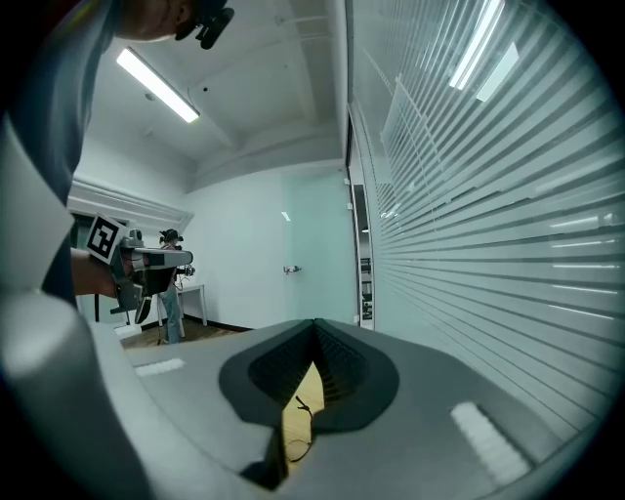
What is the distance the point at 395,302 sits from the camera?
556 millimetres

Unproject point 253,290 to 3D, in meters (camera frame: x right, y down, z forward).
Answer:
(-0.863, 0.601, 2.024)

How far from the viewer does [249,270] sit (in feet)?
6.710

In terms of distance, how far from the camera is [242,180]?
7.046ft

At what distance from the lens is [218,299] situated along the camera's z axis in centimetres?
214.3

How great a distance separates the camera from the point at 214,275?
216.9 centimetres

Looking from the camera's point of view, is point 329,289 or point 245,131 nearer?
point 329,289

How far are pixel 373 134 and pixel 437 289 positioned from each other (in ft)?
2.483

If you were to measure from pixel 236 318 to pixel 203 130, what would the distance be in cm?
333.5

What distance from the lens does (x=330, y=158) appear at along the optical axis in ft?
6.339

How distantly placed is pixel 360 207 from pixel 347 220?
376 millimetres

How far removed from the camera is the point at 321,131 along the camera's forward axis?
200.2cm

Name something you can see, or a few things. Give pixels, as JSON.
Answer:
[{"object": "glasses", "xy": [306, 408]}]

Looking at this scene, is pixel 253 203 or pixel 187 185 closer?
pixel 253 203

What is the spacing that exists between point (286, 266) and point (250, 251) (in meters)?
0.636

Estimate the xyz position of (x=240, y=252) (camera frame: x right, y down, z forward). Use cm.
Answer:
(-108.0, 4.7, 208.5)

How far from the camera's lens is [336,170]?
6.057ft

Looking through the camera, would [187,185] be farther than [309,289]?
Yes
